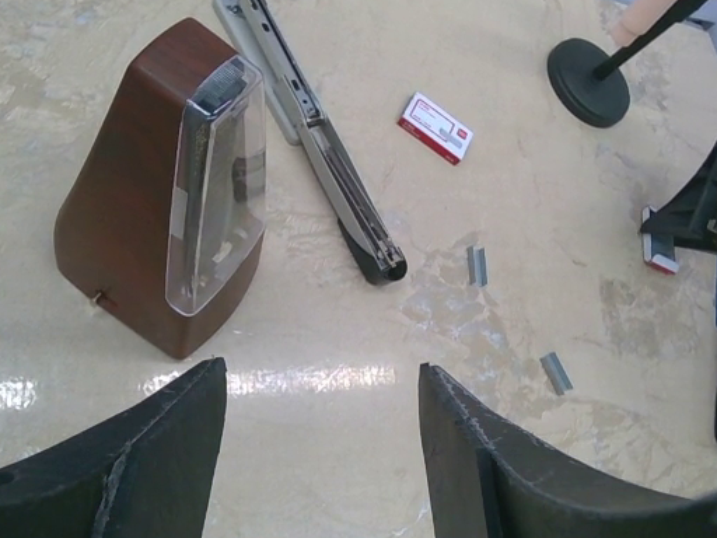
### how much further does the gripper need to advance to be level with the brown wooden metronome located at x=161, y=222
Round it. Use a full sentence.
Depth-wise, along the approach, the brown wooden metronome located at x=161, y=222 lies in front of the fingers by 10 centimetres.

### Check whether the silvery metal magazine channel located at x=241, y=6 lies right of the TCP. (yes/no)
no

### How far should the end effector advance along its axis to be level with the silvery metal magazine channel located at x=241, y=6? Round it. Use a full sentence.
The forward distance from the fingertips along the gripper's axis to the silvery metal magazine channel located at x=241, y=6 is 39 centimetres.

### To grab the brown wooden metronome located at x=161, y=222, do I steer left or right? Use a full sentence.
Relative to my fingers, the brown wooden metronome located at x=161, y=222 is on my left.

